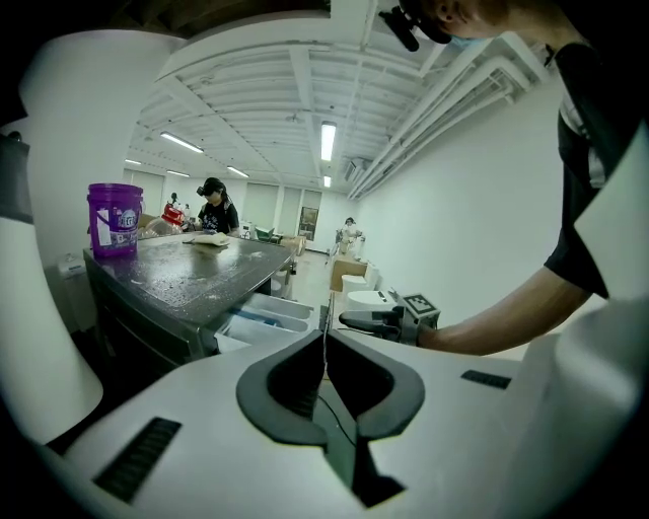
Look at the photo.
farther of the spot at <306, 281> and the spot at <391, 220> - the spot at <306, 281>
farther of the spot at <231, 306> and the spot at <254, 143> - the spot at <254, 143>
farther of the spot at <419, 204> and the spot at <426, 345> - the spot at <419, 204>
